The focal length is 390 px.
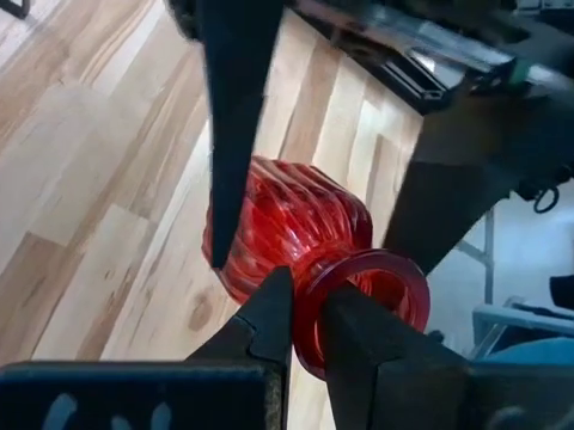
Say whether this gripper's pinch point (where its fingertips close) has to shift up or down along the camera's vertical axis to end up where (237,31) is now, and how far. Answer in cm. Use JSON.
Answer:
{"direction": "up", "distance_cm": 6.2}

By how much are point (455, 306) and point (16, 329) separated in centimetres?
200.0

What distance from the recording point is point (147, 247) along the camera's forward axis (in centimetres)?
33.2

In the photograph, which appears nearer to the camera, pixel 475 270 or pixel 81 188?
pixel 81 188

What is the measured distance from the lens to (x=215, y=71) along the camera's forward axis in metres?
0.10

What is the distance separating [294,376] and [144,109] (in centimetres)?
29.7

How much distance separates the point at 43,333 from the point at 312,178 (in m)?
0.25

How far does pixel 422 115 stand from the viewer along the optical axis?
624mm

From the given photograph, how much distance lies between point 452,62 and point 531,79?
0.84 inches

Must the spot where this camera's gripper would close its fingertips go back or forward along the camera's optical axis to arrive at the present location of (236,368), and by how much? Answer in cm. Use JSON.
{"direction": "back", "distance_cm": 7.4}

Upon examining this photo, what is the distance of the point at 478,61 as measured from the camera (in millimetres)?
113

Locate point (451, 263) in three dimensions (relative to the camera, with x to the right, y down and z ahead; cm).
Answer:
(84.7, 25.1, 202.7)

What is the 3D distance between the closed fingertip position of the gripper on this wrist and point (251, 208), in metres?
0.03

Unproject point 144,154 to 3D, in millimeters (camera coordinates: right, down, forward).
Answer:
(-132, -56, 352)

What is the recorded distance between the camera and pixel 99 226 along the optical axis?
0.32m

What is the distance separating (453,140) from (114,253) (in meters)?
0.28

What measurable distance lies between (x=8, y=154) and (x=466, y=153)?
1.057 ft

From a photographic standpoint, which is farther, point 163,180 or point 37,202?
point 163,180

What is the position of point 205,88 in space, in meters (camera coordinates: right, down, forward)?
(-0.087, -0.134, 0.408)

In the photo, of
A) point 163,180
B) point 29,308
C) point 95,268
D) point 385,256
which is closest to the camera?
point 385,256

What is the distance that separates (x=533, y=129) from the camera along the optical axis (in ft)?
0.33

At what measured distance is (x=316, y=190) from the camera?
12.8 cm

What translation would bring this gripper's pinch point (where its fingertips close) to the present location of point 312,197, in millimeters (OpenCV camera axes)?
(2, -26, 15)

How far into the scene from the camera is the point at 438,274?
76.26 inches

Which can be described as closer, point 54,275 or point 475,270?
point 54,275

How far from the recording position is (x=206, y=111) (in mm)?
401

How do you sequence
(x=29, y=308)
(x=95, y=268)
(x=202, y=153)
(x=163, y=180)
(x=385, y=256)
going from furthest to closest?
1. (x=202, y=153)
2. (x=163, y=180)
3. (x=95, y=268)
4. (x=29, y=308)
5. (x=385, y=256)
